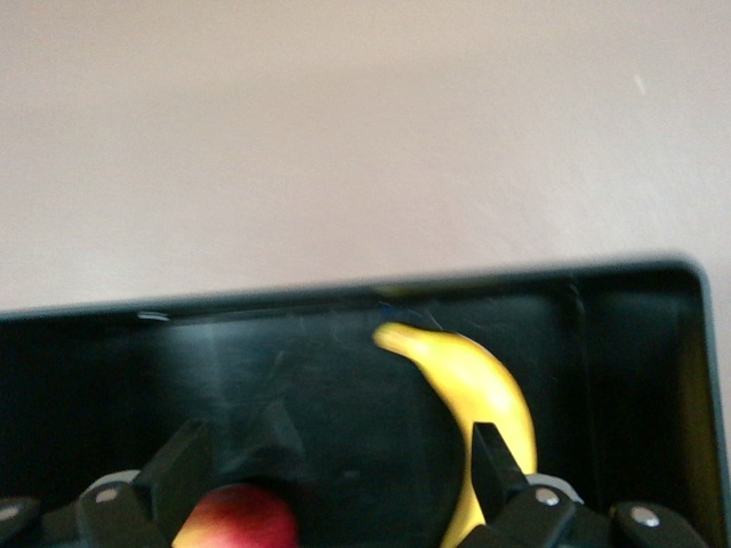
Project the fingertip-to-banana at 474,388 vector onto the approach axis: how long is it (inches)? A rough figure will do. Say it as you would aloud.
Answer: three inches
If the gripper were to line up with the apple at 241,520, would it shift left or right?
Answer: left
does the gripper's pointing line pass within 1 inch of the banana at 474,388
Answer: no
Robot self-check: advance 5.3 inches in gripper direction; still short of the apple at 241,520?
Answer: no
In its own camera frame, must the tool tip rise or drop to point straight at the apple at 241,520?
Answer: down
